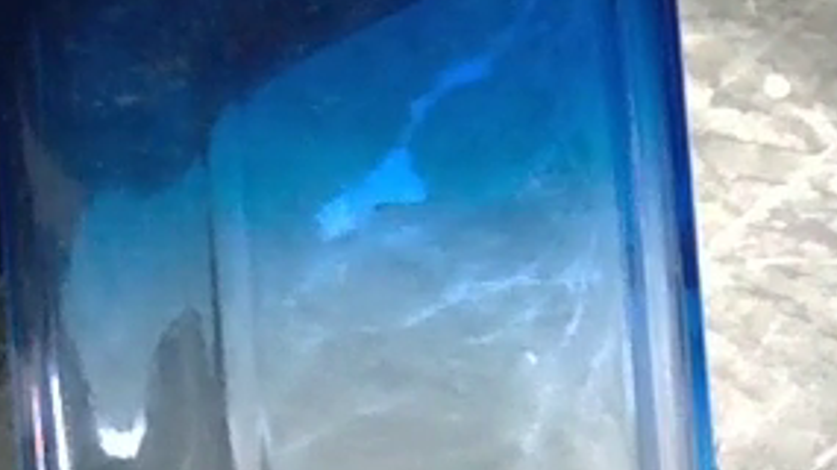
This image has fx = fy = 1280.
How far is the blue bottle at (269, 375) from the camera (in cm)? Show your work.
Physical span ≈ 6.1 cm
Endpoints: (18, 396), (697, 340)
Span in the image = √((697 − 18)² + (396 − 340)²) = 681 px
Distance = focal length × physical span / span in the image = 1280 × 6.1 / 681 = 11.5 cm
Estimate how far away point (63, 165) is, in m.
0.11
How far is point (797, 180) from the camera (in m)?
0.41
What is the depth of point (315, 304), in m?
0.11
